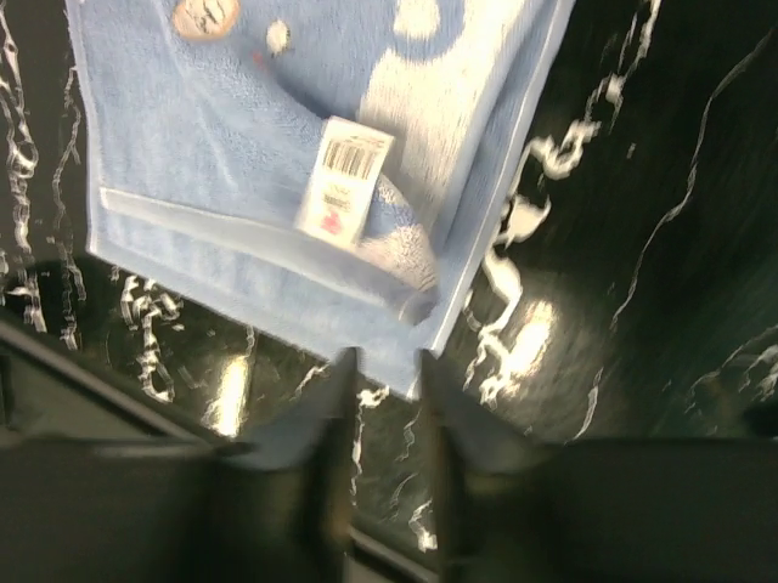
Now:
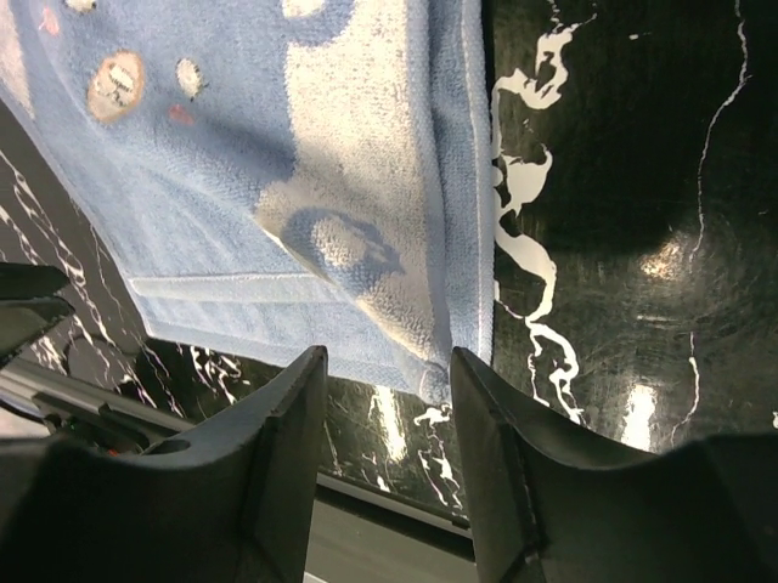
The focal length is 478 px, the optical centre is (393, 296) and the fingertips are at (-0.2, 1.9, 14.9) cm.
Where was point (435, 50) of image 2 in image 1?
[501, 102]
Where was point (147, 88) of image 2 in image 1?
[236, 29]
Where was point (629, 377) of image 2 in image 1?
[544, 394]
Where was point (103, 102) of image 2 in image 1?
[188, 21]
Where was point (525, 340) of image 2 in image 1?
[475, 347]
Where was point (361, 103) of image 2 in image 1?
[428, 116]
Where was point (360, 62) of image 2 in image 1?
[440, 87]
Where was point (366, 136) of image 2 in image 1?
[420, 142]
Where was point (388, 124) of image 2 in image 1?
[442, 139]
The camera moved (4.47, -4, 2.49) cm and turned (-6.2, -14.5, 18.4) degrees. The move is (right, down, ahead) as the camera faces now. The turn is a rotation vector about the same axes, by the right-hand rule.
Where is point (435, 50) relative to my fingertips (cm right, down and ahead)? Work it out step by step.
Match in image 1: (501, 102)
Lens distortion: small
With the camera's turn undone = (501, 102) rotated by (6.2, 14.5, -18.4) degrees = (559, -28)
Shift in x = 559 - 435 = 124 px
Pixels from centre = 559 - 393 = 166 px
Depth = (focal length * move right - pixels from centre * move ahead) / shift = (478 * 4.47 - 166 * 2.49) / 124 = (2136.66 - 413.34) / 124 = 1723.32 / 124 = 13.9 cm
Right of the camera = (x - centre x) * depth / focal length = (435 - 393) * 13.9 / 478 = 1.2 cm
Down from the camera = (y - centre y) * depth / focal length = (50 - 296) * 13.9 / 478 = -7.2 cm
Offset = (right, down, depth) - fingertips = (1.2, -7.2, 13.9) - (-0.2, 1.9, 14.9) = (1.4, -9.1, -1.0) cm
Is that point where the fingertips would close? no
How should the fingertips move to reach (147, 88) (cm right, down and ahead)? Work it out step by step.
Match in image 1: (236, 29)
Lens distortion: small
With the camera's turn undone = (236, 29) rotated by (6.2, 14.5, -18.4) degrees = (273, 25)
Shift in x = 273 - 147 = 126 px
Pixels from centre = 273 - 393 = -120 px
Depth = (focal length * move right - pixels from centre * move ahead) / shift = (478 * 4.47 - (-120) * 2.49) / 126 = (2136.66 - (-298.8)) / 126 = 2435.46 / 126 = 19.3 cm
Right of the camera ~ -10.0 cm
Down from the camera ~ -8.6 cm
Offset = (right, down, depth) - fingertips = (-10.0, -8.6, 19.3) - (-0.2, 1.9, 14.9) = (-9.8, -10.5, 4.4) cm
Is that point where the fingertips would close? no
